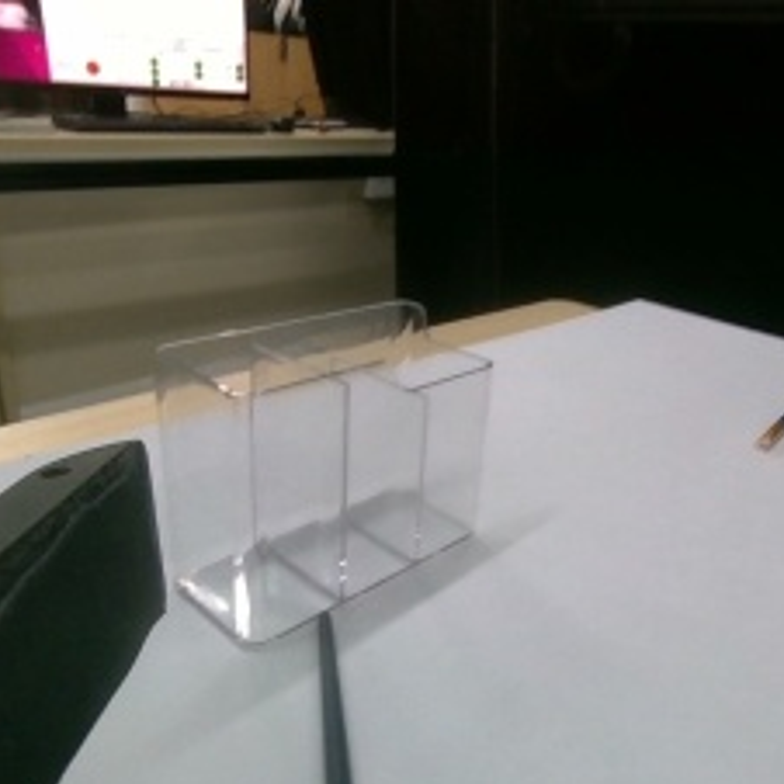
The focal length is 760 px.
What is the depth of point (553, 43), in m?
1.60
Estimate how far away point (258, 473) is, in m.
0.25
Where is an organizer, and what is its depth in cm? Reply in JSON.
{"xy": [320, 407], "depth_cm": 25.9}
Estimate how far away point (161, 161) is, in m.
1.12
